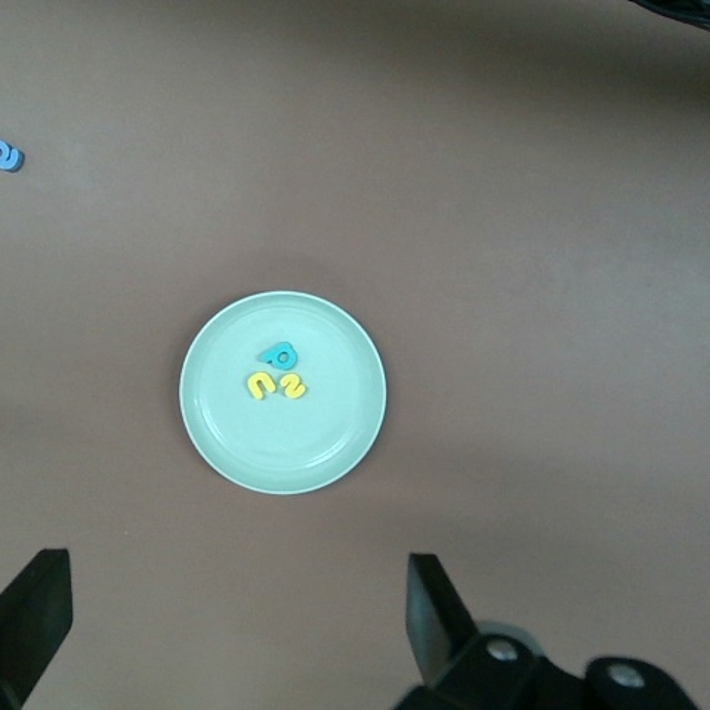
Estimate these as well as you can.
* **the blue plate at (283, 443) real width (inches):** 7.8
